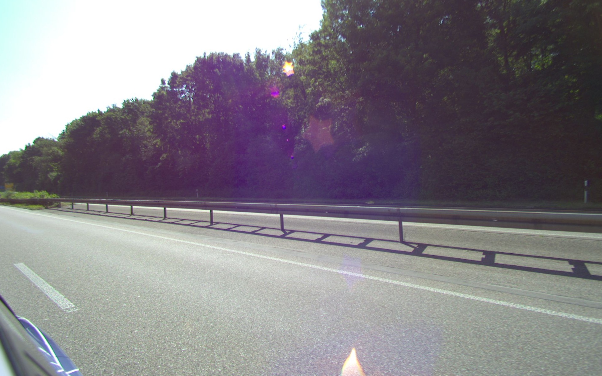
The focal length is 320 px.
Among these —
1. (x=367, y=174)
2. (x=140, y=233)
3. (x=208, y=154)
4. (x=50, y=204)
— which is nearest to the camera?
(x=140, y=233)

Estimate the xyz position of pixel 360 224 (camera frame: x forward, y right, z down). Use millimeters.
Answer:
(10161, 1911, 1136)

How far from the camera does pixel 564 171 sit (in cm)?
1785

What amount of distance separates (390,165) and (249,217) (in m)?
14.7

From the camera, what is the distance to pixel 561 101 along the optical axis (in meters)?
17.4

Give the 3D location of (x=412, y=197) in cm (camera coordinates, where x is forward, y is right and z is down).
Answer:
(2264, 795, 64)

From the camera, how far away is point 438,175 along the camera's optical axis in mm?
21493

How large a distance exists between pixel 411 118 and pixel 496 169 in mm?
6929

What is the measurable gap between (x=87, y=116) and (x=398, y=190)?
71583 mm

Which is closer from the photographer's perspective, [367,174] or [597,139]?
[597,139]

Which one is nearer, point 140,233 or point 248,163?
point 140,233

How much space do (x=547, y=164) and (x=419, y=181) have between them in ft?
23.6

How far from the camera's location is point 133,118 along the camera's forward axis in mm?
55763

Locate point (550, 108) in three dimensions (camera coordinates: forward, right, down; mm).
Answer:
(17352, 13597, -4214)

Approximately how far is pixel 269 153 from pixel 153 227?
20.5 meters

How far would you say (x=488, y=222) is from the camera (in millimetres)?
6143

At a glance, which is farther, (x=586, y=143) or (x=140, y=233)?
(x=586, y=143)

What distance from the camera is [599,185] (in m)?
16.8

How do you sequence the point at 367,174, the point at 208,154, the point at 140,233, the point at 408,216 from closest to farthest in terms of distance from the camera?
the point at 408,216, the point at 140,233, the point at 367,174, the point at 208,154

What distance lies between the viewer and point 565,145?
719 inches

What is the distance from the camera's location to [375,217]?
765cm

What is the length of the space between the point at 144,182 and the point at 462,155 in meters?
47.3

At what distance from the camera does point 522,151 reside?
19098 mm
